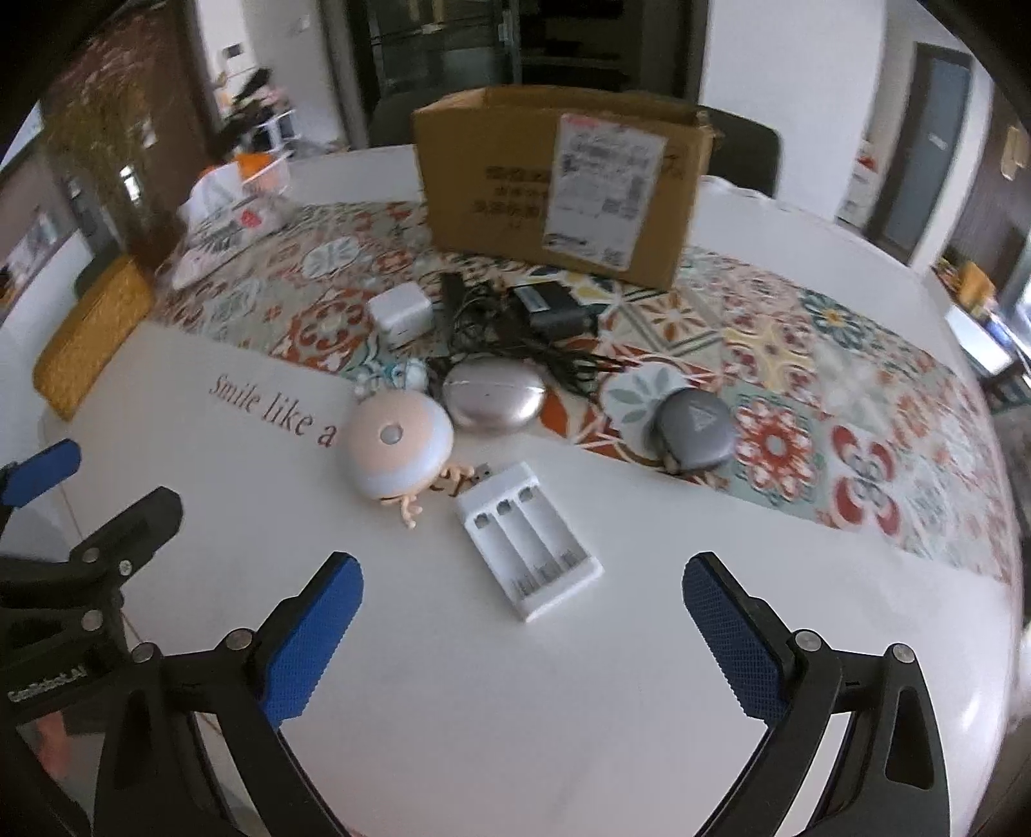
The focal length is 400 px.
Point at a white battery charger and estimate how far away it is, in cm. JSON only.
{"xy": [530, 548], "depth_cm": 20.7}
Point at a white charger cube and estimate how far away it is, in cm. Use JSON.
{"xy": [401, 314], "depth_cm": 27.0}
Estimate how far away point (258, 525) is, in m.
0.217
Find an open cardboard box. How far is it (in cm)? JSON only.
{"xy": [561, 187], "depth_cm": 26.1}
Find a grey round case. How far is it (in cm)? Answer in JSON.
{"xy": [694, 429], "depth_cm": 21.2}
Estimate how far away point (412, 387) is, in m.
0.245
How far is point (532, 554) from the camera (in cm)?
20.5
